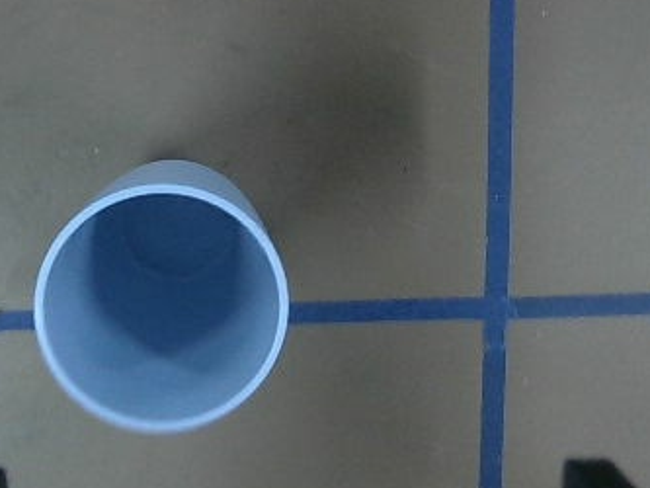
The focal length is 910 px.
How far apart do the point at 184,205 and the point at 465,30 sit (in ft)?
0.443

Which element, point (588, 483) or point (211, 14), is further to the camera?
point (211, 14)

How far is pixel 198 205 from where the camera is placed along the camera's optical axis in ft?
1.229

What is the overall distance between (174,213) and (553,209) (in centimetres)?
15.8

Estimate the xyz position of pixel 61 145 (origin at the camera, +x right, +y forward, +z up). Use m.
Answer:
(-0.108, 0.363, 0.040)

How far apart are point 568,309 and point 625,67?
0.104 metres

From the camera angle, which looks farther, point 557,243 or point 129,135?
point 557,243

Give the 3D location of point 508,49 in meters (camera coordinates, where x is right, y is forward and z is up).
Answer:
(0.074, 0.374, 0.079)

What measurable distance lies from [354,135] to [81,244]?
0.125m

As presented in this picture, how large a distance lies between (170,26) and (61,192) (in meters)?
0.083

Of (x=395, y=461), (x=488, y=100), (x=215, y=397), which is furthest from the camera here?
(x=395, y=461)

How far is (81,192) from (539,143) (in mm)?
191

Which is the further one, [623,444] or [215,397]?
[623,444]

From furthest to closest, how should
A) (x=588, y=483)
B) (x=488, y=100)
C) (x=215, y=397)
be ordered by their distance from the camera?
(x=488, y=100)
(x=215, y=397)
(x=588, y=483)

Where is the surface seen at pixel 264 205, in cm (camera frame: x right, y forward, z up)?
(-2.5, 38.0, 1.6)

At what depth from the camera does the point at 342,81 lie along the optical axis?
369 mm

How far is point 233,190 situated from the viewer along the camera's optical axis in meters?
0.332

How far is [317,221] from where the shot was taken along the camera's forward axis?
0.384 m

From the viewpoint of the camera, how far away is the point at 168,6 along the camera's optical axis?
0.353 m

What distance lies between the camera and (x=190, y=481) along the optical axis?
410 mm

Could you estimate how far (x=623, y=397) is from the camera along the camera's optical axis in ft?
1.381

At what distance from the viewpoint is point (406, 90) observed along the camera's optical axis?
14.71 inches

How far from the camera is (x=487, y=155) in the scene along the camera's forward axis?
385mm
